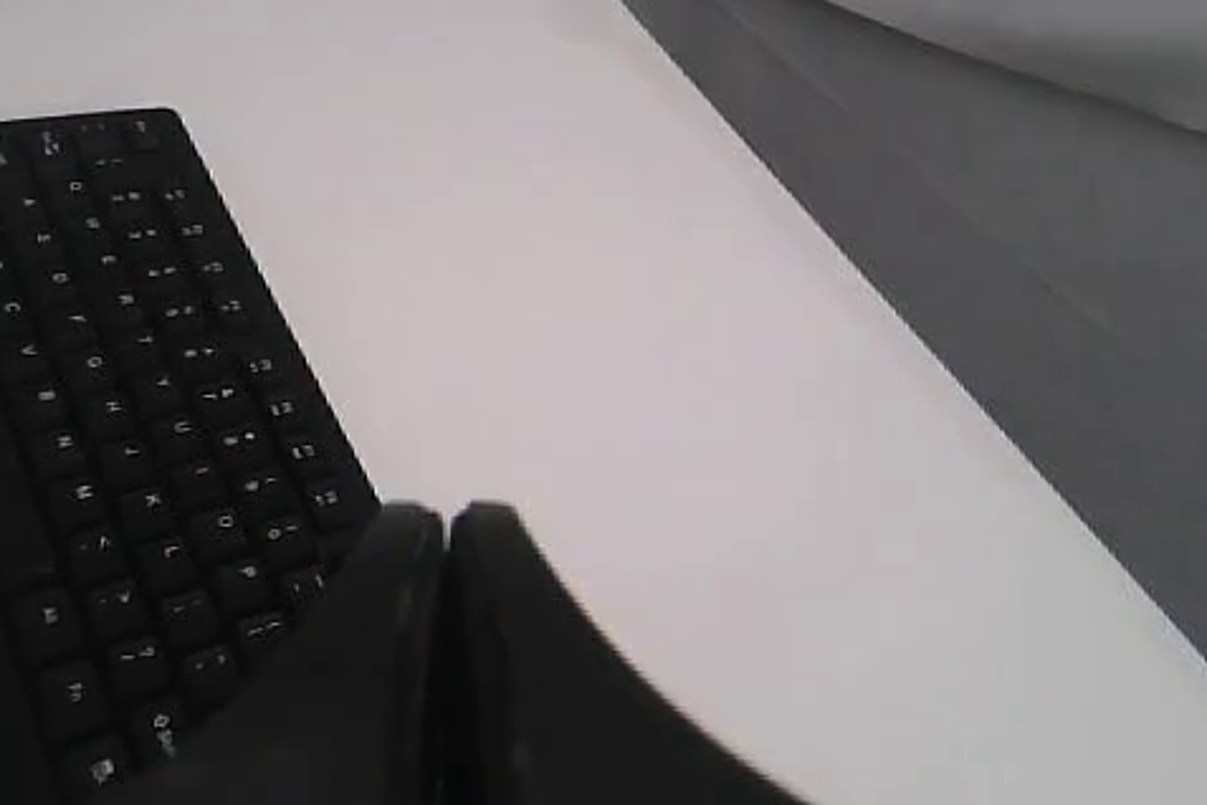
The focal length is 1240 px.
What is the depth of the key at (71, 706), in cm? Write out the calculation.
True size ≈ 2.0 cm
Opposite edges: (58, 666), (82, 736)
Size in the image = √((82 - 58)² + (736 - 666)²) = 74 px
Depth = focal length · true size / size in the image = 1240 · 2.0 / 74 = 33.5 cm
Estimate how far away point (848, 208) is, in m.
1.13
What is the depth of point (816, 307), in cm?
62.7
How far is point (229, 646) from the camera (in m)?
0.37
